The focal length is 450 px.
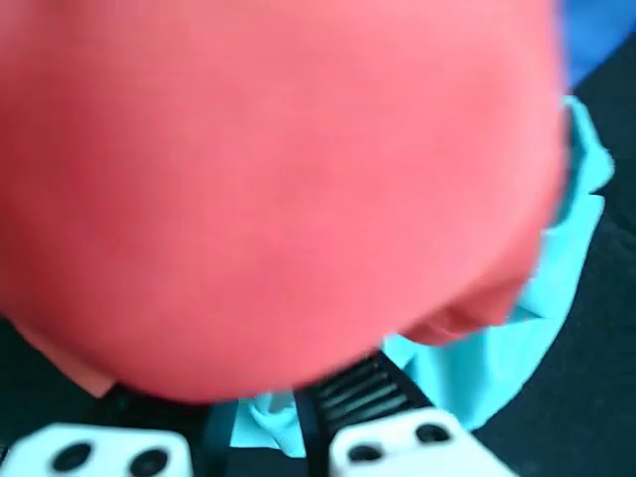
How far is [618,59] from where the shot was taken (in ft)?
0.567

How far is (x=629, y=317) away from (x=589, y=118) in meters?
0.093

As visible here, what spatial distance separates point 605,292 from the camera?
20.1cm

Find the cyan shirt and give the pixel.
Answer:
[517,348]

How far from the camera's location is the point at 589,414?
0.709 feet

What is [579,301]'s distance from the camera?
20.3 cm

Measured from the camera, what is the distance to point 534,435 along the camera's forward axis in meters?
0.220

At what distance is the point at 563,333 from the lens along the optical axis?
0.678 feet

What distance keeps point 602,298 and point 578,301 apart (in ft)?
0.034

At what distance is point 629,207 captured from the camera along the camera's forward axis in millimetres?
191

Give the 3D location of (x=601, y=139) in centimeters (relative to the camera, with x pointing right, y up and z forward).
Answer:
(11.9, 3.7, 18.3)

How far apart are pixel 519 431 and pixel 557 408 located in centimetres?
2.1

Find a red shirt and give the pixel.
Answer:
[259, 179]

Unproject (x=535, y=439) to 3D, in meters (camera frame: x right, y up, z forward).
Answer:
(0.111, -0.101, 0.220)

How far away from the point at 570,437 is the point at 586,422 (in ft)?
0.035

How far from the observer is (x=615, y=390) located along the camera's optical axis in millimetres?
212
